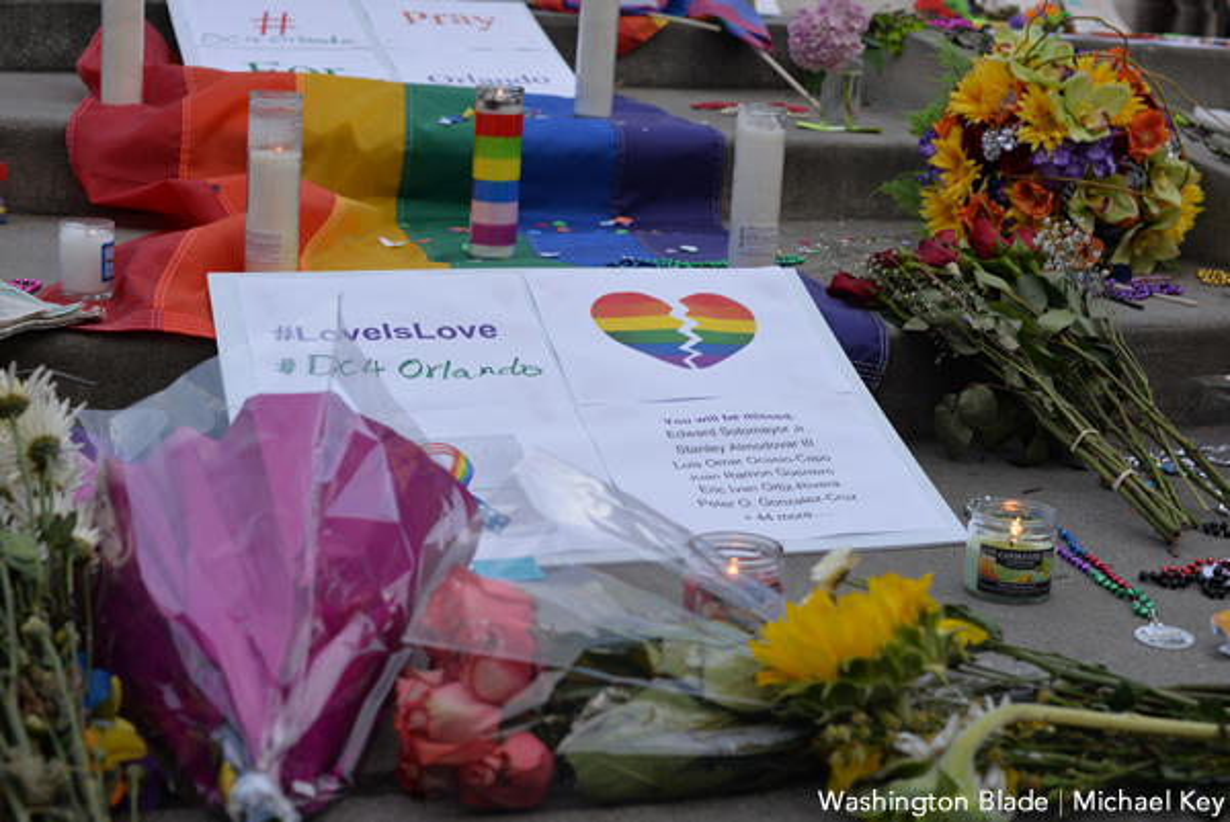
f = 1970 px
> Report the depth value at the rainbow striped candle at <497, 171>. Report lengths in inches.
The depth is 78 in.
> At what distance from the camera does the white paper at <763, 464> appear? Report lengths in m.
Its depth is about 1.72 m.
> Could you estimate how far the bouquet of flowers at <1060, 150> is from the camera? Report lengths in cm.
Depth: 205 cm.
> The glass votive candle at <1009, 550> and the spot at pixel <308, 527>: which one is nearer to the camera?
The spot at pixel <308, 527>, it seems.
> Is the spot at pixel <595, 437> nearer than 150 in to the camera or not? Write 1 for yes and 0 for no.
1
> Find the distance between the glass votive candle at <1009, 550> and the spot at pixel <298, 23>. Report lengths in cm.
Just about 127 cm.
